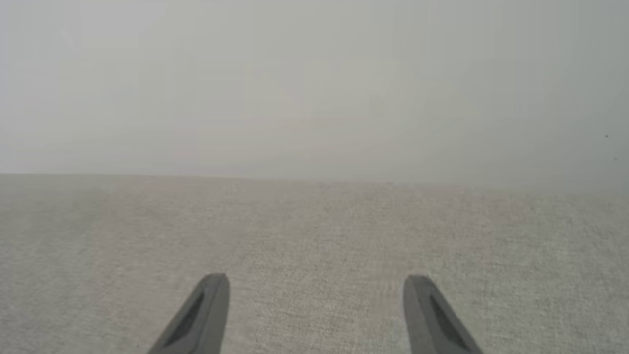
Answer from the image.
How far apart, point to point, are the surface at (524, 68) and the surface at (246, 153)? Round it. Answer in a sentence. The estimated distance from the surface at (246, 153) to the surface at (524, 68) is 29cm.
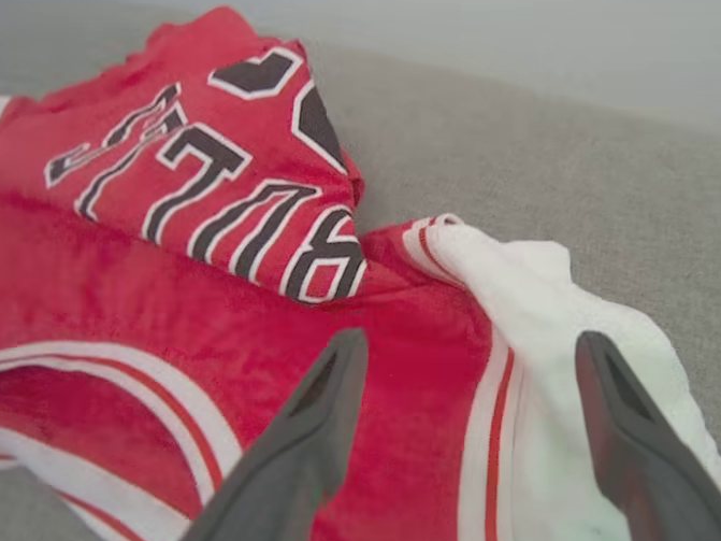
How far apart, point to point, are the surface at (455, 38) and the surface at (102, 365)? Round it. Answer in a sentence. The estimated distance from the surface at (102, 365) to the surface at (455, 38) is 40cm.
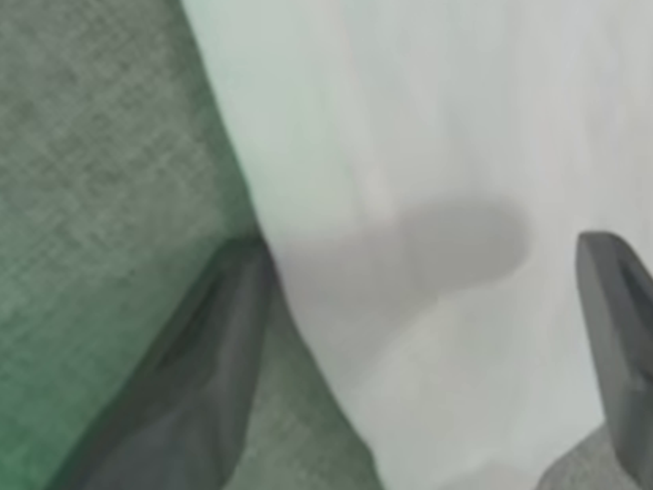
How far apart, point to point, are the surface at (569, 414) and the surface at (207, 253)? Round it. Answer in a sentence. The estimated distance from the surface at (207, 253) to the surface at (569, 414) is 7cm.
